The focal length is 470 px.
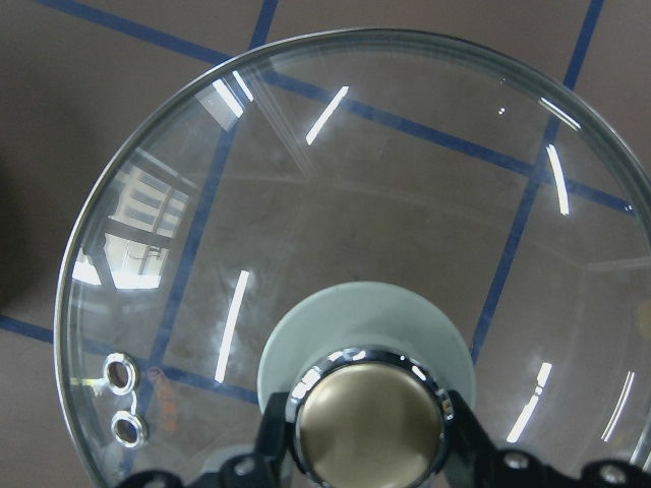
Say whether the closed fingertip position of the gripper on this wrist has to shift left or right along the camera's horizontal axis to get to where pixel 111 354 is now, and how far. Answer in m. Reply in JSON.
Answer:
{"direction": "left", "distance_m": 0.102}

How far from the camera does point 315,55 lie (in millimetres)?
181

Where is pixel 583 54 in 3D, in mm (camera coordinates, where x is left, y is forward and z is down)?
(-194, 361, -144)

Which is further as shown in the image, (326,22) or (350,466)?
(326,22)

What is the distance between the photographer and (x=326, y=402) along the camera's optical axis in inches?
5.20

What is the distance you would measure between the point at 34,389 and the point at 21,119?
205mm

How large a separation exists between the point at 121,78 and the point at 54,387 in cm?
24.1

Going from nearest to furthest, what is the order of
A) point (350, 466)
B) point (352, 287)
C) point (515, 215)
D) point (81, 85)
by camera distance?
point (350, 466)
point (352, 287)
point (515, 215)
point (81, 85)

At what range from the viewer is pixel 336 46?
17.8cm

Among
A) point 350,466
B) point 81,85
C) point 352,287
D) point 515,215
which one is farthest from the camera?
point 81,85

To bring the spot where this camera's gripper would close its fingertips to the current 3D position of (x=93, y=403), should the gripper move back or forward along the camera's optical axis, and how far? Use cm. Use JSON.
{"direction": "forward", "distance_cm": 2.7}

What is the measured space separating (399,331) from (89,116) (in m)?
0.301

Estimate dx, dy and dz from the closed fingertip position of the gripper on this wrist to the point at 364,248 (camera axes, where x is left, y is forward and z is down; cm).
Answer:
(-1.2, 16.7, -5.5)

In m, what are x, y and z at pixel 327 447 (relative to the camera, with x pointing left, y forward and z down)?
(0.001, 0.131, 0.058)

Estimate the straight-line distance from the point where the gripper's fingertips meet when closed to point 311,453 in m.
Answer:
0.033

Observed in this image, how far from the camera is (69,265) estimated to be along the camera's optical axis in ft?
0.587

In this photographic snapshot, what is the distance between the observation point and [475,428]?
12.7 centimetres

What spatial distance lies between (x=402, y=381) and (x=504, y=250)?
227mm

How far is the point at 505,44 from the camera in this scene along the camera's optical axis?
356 mm

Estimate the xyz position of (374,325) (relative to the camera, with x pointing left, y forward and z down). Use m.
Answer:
(-0.014, 0.155, 0.028)

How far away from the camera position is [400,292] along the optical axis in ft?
0.504

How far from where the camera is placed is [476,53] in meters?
0.171

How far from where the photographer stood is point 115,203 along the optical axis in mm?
184

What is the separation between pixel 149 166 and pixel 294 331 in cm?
8.9

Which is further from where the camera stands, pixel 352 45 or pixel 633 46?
pixel 633 46

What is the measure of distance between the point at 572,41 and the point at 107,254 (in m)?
0.360

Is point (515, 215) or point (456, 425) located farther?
point (515, 215)
